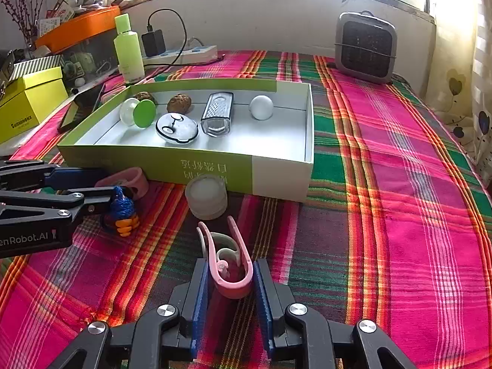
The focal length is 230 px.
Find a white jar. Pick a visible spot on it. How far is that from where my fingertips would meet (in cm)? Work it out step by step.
Where the fingertips would meet: pixel (230, 271), depth: about 12.9 cm
White jar: pixel (207, 193), depth: about 14.8 cm
Ahead = object depth - fingertip depth = 14.8 - 12.9 = 1.9 cm
Right of the fingertips: about -1.5 cm
Down from the fingertips: about -4.6 cm
Distance = sqrt(ahead^2 + right^2 + down^2) = sqrt(1.9^2 + (-1.5)^2 + (-4.6)^2) = 5.2 cm
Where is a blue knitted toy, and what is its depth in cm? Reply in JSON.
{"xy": [122, 212], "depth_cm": 14.4}
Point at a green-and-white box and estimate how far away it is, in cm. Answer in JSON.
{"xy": [279, 178], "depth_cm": 14.4}
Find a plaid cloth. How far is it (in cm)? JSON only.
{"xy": [399, 200], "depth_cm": 14.8}
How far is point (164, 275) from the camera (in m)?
0.13
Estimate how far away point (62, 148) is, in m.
0.18
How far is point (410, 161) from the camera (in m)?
0.17
